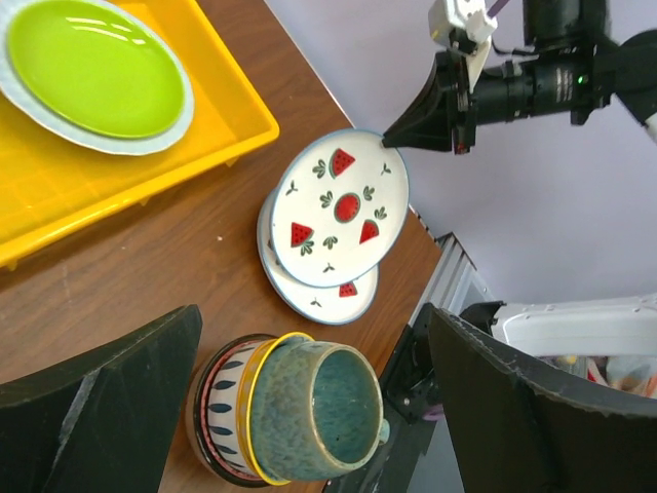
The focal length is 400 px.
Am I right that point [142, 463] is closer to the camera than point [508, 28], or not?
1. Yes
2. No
1. Yes
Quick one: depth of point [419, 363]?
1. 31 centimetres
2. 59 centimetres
2. 59 centimetres
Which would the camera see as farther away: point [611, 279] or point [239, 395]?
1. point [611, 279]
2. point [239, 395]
1. point [611, 279]
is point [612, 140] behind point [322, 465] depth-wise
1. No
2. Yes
2. Yes
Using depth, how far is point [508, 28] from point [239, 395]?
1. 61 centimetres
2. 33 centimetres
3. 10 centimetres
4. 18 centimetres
1. 61 centimetres
